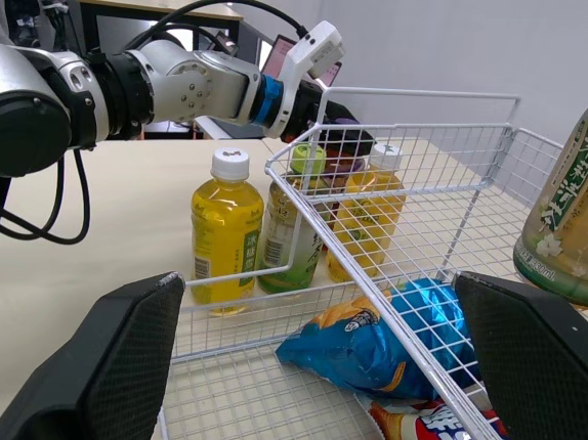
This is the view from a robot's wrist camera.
Operator: Compared with the green-capped bottle located at (565, 250), which side is the green bottle located at (281, 210) on in the image, left or right?
Robot: left
Operator: Measured against the white cap located at (231, 163), does the green-capped bottle located at (565, 250) sit left or right in the frame?
Robot: right
Operator: Against the white cap located at (231, 163) as a reference, what is the depth of the green-capped bottle located at (565, 250) relative to the camera? Answer farther or closer.
Robot: closer
Operator: The green-capped bottle located at (565, 250) is where the yellow bottle located at (365, 225) needs to go. Does it have to move closer to the camera or farther from the camera?
Robot: closer
Operator: Does the width of the white cap located at (231, 163) exceed 0.6 inches? Reply YES or NO.
Robot: YES
Operator: Please say whether the yellow bottle located at (365, 225) appears left or right of the green-capped bottle located at (565, 250) in the photo.
Robot: left
Operator: If the green bottle located at (281, 210) stays put, does the green-capped bottle located at (565, 250) need a nudge closer to the camera or farther from the camera to meet it?
Robot: farther
Operator: In the wrist camera image, which vertical direction is the white cap located at (231, 163) from the green-capped bottle located at (565, 250)? Reply with down or up.
Robot: up
